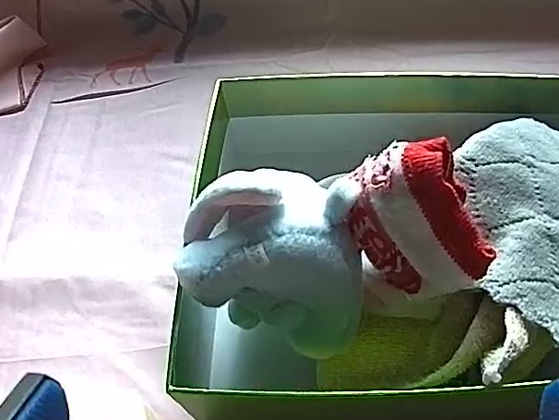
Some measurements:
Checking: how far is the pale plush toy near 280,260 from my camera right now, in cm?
Roughly 24.3 centimetres
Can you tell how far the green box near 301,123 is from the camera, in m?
Roughly 0.379 metres
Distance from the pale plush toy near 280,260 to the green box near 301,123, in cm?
Roughly 15.9 centimetres
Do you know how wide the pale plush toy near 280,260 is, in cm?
Roughly 8.7 centimetres
